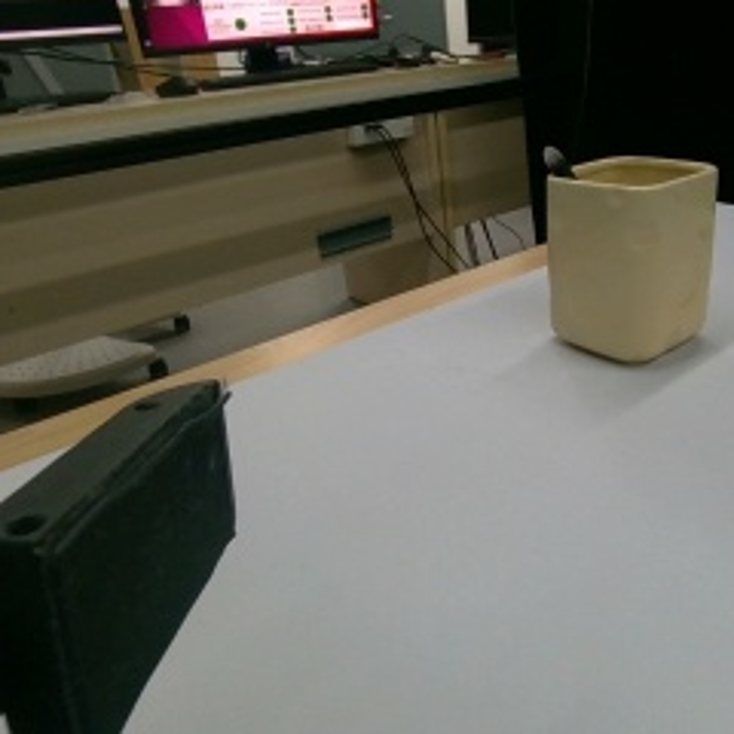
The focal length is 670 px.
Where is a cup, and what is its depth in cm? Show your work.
Pixel: (631, 252)
Endpoints: (547, 252), (709, 264)
Size in the image = sqrt((709 - 547)**2 + (264 - 252)**2) = 162 px
True size ~ 9.7 cm
Distance = focal length * true size / size in the image = 670 * 9.7 / 162 = 40.1 cm
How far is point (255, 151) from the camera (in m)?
1.416
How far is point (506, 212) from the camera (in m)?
1.887
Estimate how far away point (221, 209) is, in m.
1.418
